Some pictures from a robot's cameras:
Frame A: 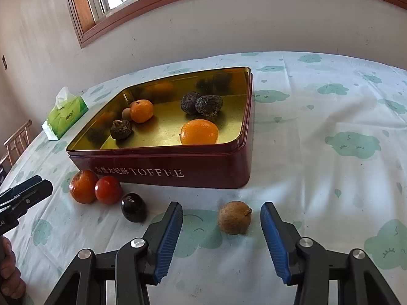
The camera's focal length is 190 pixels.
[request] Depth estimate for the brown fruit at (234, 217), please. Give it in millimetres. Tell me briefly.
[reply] 129 millimeters from the camera.
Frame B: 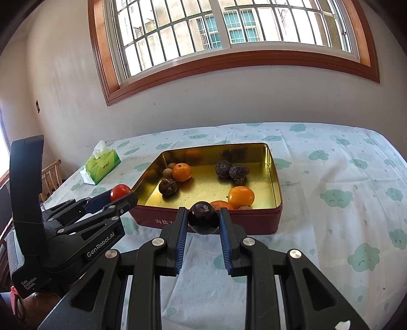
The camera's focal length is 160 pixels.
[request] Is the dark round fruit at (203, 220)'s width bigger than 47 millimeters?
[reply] no
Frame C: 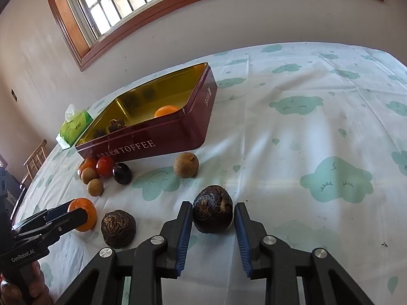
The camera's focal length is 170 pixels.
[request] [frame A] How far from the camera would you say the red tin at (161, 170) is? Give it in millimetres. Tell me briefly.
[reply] About 170 millimeters.
